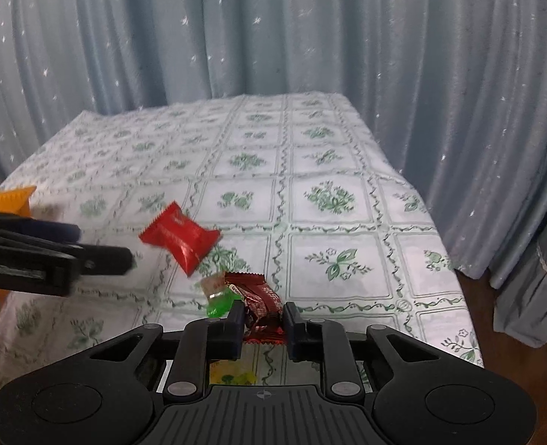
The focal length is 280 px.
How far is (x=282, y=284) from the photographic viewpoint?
0.220 meters

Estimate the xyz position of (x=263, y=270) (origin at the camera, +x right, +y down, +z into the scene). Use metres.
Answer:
(-0.008, 0.040, 0.233)

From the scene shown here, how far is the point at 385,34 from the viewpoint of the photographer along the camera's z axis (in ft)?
1.923

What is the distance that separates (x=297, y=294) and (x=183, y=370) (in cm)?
15.8

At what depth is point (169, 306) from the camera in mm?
209

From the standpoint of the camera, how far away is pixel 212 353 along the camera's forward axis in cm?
8.5

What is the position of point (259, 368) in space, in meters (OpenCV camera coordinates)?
(-0.008, 0.096, 0.166)

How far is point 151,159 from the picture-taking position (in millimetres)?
408

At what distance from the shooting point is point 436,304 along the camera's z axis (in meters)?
0.191

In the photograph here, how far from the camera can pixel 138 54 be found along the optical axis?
64.5 cm

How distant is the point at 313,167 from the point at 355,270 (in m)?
0.165

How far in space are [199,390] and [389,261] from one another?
21.3cm

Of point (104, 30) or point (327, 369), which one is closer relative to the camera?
point (327, 369)

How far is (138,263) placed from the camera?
0.803ft

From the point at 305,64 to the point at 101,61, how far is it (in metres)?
0.600

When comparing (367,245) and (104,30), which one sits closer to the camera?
(367,245)

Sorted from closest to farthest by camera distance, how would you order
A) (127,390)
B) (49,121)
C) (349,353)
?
(127,390)
(349,353)
(49,121)
